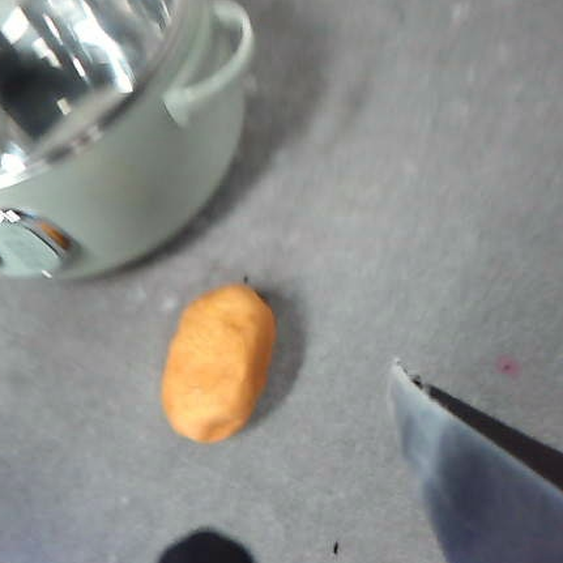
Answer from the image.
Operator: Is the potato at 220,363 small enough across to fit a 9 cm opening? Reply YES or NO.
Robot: YES
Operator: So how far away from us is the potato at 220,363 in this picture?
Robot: 31.5 cm
